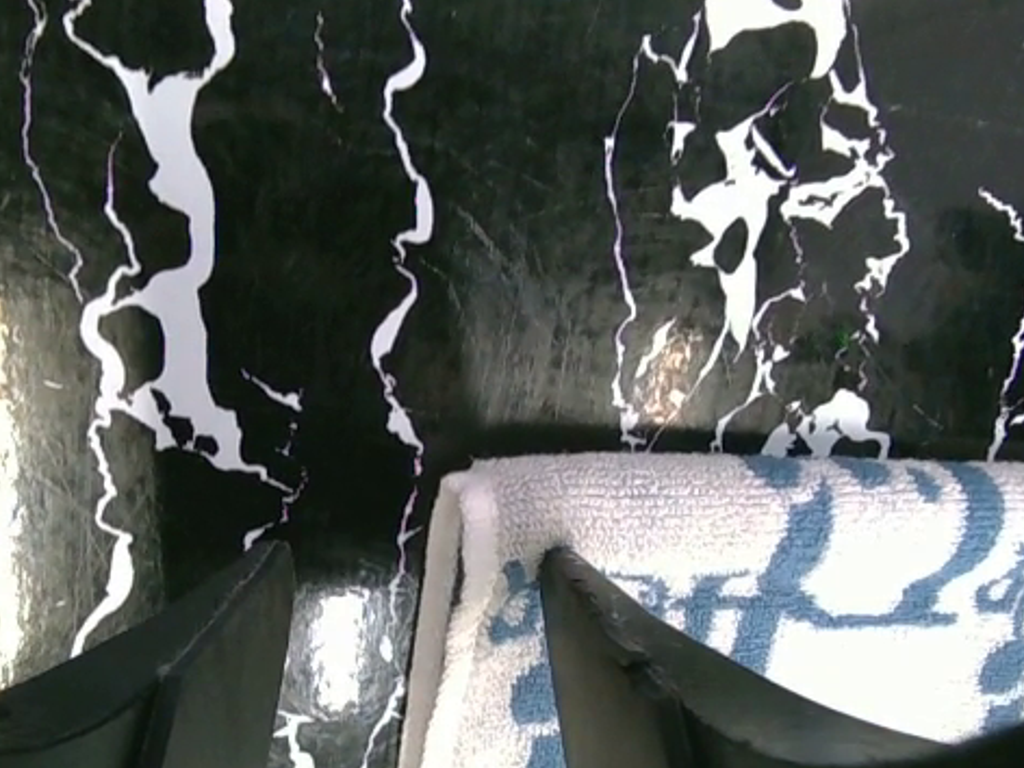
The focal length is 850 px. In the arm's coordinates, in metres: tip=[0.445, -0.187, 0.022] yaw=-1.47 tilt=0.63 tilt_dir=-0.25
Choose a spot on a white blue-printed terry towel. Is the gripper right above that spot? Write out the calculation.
White blue-printed terry towel: at (936, 599)
Where the gripper would land: (403, 554)
Error right in the picture ≈ 0.113 m
Error up in the picture ≈ -0.014 m
Picture right, in the arm's axes = (cos(yaw), sin(yaw)) = (cos(-1.47), sin(-1.47)) = (0.101, -0.995)
Picture up, in the arm's axes = (-sin(yaw), cos(yaw)) = (0.995, 0.101)
Move = error right × picture right + error up × picture up = 0.113 × (0.101, -0.995) + (-0.014) × (0.995, 0.101) = (-0.003, -0.114) m
New position = tip + move = (0.445, -0.187) + (-0.003, -0.114) = (0.442, -0.301) m
Distance to move = √((-0.003)² + (-0.114)²) = 0.114 m
Lined up (within 0.02 m)? 0.114 ≥ 0.02, so no
